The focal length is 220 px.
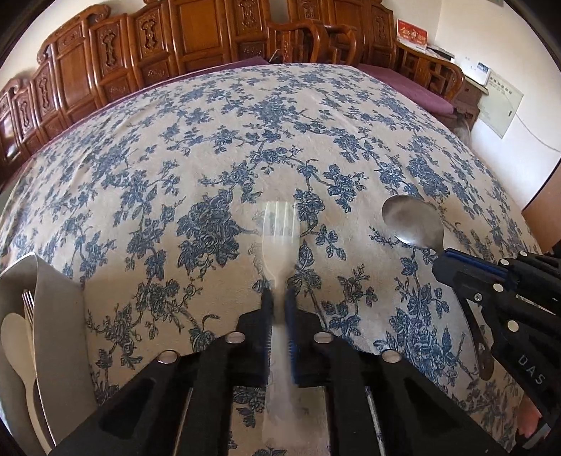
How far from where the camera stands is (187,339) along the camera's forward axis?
112 mm

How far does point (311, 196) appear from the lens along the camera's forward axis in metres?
0.18

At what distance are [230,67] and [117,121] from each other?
71.1cm

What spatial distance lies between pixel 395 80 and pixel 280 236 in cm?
104.8

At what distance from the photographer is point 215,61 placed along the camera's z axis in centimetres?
82.2

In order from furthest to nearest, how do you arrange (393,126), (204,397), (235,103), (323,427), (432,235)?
(235,103) → (393,126) → (432,235) → (323,427) → (204,397)

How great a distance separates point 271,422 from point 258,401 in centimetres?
1.5

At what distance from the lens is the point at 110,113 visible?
33.1 cm

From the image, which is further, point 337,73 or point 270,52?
point 270,52

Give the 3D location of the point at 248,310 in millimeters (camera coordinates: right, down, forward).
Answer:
(-19, 49, 124)

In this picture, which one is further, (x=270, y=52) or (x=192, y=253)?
(x=270, y=52)

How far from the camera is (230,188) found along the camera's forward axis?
181mm

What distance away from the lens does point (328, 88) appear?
1.098 feet

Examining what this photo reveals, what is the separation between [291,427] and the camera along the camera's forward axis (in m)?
0.08

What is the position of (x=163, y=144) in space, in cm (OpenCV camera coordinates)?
(-14.1, -10.4, 22.7)

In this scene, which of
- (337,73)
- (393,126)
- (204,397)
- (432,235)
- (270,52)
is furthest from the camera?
(270,52)

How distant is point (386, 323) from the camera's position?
119mm

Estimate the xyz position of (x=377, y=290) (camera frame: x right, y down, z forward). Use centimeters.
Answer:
(6.4, 4.1, 13.2)

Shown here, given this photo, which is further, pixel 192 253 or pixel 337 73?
pixel 337 73

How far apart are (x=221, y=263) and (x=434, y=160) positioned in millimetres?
277

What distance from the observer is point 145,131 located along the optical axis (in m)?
0.25

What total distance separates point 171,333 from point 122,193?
0.509 feet

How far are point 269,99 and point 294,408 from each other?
357 millimetres
